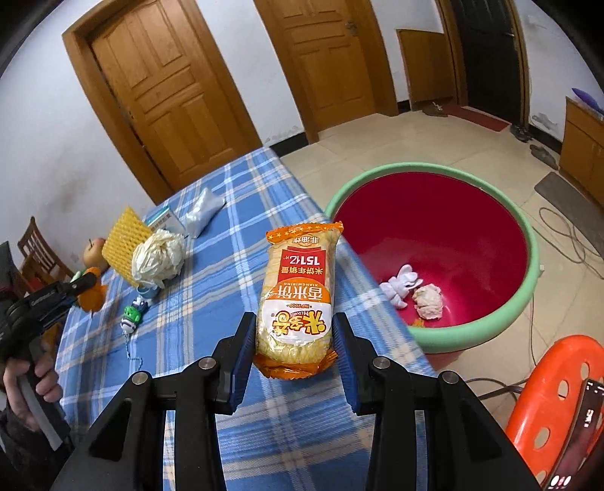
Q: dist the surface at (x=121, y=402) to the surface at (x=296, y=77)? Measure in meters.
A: The Euclidean distance from the surface at (x=121, y=402) to the surface at (x=296, y=77) measures 1.910m.
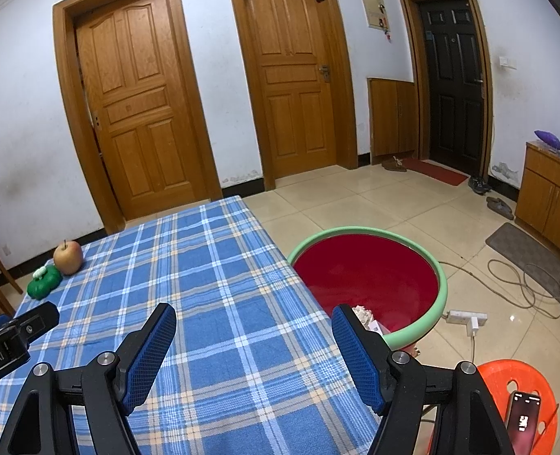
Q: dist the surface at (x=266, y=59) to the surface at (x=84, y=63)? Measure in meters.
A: The Euclidean distance from the surface at (x=266, y=59) to the surface at (x=84, y=63) measures 1.519m.
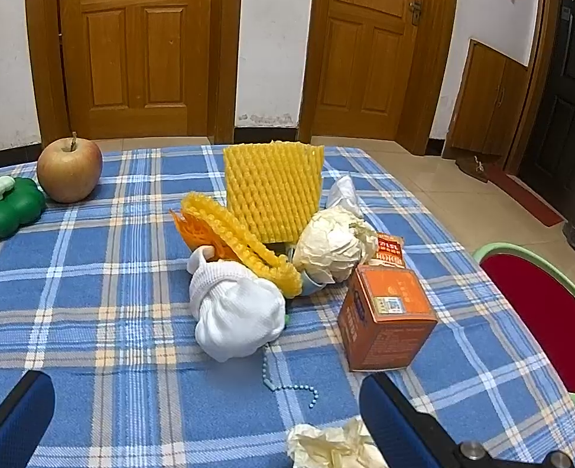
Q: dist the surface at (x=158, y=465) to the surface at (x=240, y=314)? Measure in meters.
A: The Euclidean distance from the surface at (x=158, y=465) to the surface at (x=240, y=314) measures 0.088m.
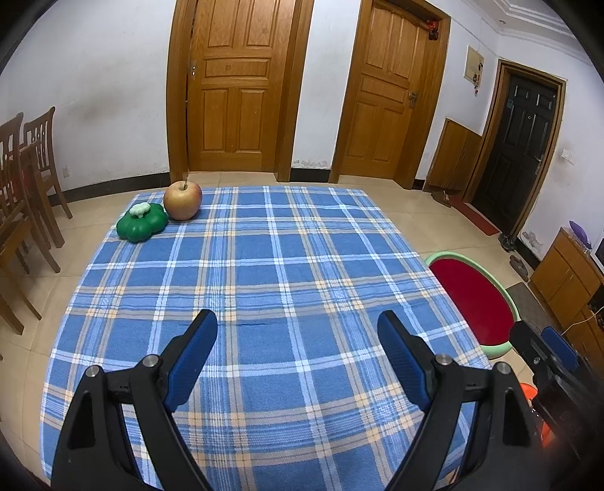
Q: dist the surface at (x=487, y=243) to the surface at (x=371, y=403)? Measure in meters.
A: The Euclidean distance from the surface at (x=487, y=243) to the surface at (x=371, y=403) measures 2.226m.
